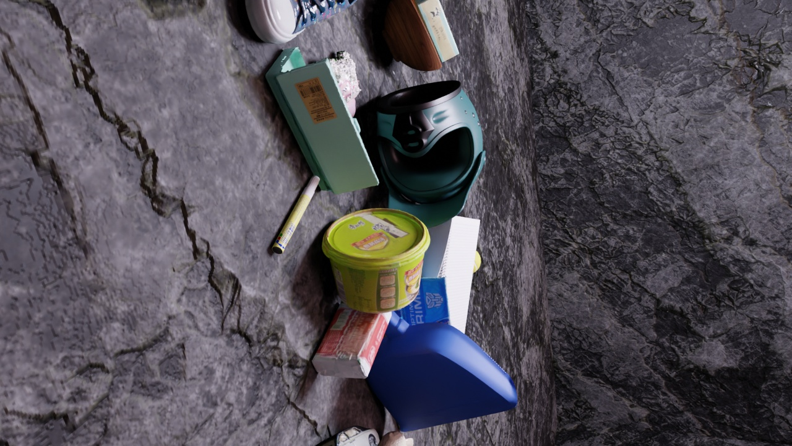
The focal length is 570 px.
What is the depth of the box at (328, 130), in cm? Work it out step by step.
Edge pixels: (287, 49), (354, 191)
Real size ≈ 20.0 cm
Apparent size = sqrt((354 - 287)^2 + (191 - 49)^2) = 157 px
Depth = focal length * real size / apparent size = 570 * 20.0 / 157 = 72.6 cm
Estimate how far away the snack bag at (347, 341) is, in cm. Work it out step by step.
Edge pixels: (315, 369), (391, 312)
Real size ≈ 13.0 cm
Apparent size = sqrt((391 - 315)^2 + (369 - 312)^2) = 95 px
Depth = focal length * real size / apparent size = 570 * 13.0 / 95 = 78.0 cm
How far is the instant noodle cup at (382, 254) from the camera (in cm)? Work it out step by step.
Edge pixels: (322, 244), (429, 244)
Real size ≈ 14.9 cm
Apparent size = 429 - 322 = 107 px
Depth = focal length * real size / apparent size = 570 * 14.9 / 107 = 79.4 cm
